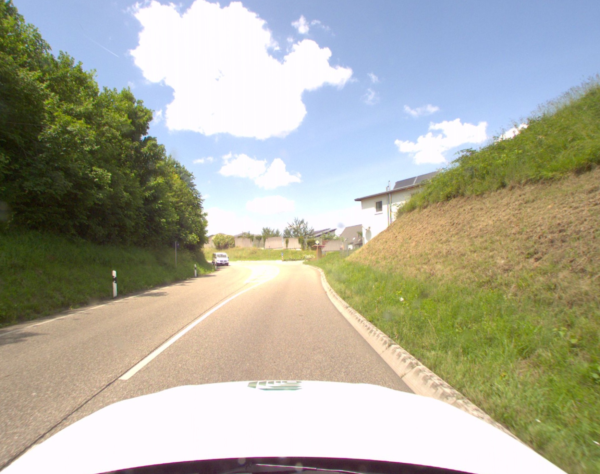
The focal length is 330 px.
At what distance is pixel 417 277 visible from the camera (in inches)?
365

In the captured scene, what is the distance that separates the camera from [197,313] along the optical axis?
865 centimetres

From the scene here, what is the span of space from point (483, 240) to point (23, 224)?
1716 centimetres

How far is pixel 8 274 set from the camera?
9.02 m

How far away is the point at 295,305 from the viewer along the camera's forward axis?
400 inches

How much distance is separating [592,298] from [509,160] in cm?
817

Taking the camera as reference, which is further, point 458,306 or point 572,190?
point 572,190

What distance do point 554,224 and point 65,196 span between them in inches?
642

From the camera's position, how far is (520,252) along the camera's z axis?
23.3 ft

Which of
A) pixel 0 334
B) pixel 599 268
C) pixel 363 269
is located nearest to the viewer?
pixel 599 268

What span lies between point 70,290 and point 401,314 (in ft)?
35.5

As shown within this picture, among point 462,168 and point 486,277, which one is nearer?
point 486,277

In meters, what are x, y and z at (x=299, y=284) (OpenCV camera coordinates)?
(-0.10, 2.57, 18.04)

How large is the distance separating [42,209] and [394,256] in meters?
14.6

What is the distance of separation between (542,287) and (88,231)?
17.8 meters

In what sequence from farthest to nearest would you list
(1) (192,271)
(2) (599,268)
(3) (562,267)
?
(1) (192,271) → (3) (562,267) → (2) (599,268)

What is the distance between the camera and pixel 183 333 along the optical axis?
625 centimetres

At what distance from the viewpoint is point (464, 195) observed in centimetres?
1388

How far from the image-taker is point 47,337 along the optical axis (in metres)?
5.82

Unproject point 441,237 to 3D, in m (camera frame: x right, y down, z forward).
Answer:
(4.73, 0.04, 11.77)

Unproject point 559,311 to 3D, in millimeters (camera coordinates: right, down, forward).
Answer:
(3385, 982, 4679)

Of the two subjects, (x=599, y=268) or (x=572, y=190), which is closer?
(x=599, y=268)

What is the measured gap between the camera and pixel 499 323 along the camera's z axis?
16.2 ft
